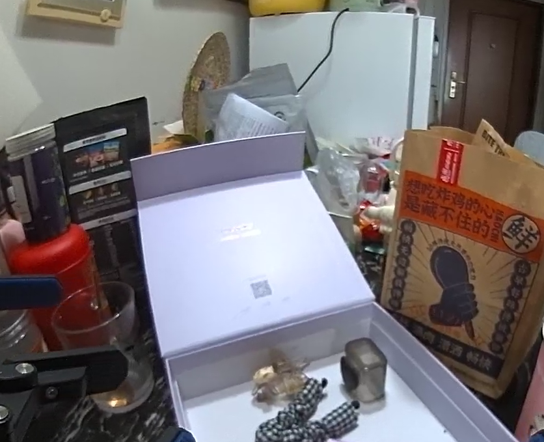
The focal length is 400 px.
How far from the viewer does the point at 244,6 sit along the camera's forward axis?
3.912 feet

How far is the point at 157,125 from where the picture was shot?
2.910 feet

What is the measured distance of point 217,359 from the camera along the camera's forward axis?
359 mm

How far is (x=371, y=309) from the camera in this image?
399 mm

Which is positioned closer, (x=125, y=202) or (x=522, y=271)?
(x=522, y=271)

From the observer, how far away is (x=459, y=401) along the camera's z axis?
0.274m

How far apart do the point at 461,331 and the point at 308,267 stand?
0.171 metres

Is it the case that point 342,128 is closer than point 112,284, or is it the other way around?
point 112,284

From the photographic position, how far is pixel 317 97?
1.075 metres

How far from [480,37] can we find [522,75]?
0.542 meters

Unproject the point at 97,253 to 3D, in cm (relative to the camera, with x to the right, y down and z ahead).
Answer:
(-22.6, 3.0, 48.5)

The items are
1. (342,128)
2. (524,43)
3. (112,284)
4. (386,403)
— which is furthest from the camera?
(524,43)

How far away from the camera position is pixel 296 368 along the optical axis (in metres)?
0.354

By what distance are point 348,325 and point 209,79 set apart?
59.9 centimetres

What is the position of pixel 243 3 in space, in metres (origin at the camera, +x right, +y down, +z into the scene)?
(-0.130, -0.713, 1.177)

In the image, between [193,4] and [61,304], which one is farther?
[193,4]

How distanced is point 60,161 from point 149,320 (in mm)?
239

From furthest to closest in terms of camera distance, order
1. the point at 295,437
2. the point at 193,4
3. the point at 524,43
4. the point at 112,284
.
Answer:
1. the point at 524,43
2. the point at 193,4
3. the point at 112,284
4. the point at 295,437

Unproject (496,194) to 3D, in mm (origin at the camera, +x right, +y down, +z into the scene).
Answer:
(173, -28, 282)

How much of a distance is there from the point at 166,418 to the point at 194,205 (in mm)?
245

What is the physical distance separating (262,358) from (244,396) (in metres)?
0.042

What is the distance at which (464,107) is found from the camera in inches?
134.52

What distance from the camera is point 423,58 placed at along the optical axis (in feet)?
3.145
